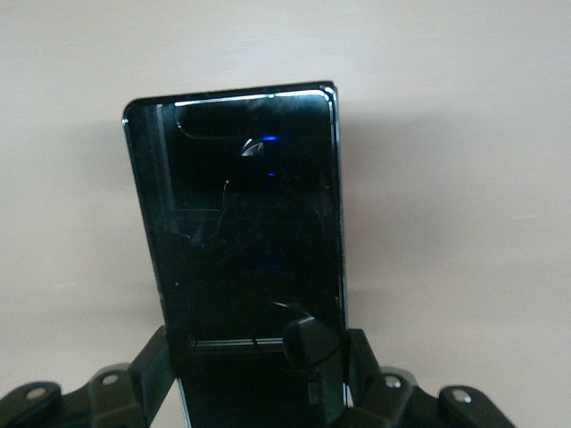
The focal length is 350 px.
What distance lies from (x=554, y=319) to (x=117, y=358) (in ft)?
0.815

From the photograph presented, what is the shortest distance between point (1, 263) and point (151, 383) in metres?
0.127

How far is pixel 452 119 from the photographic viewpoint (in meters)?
0.158

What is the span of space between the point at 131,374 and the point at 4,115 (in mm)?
139

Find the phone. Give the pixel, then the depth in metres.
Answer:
[240,224], 0.121 metres

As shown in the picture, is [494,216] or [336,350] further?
[494,216]

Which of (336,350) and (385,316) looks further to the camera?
(385,316)

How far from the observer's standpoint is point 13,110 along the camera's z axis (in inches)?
6.37

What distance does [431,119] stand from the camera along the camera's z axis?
6.24 inches

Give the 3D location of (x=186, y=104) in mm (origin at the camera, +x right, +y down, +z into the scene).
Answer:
(-33, -36, 111)

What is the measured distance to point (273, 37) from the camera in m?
0.150

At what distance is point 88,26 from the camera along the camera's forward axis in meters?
0.150

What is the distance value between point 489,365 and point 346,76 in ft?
0.588

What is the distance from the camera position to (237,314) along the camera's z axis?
0.432ft

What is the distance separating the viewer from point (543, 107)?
155 millimetres

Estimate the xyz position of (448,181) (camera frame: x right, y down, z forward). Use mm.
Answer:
(78, -16, 167)

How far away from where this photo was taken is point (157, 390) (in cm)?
13.0

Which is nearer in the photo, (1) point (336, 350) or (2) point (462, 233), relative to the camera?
(1) point (336, 350)
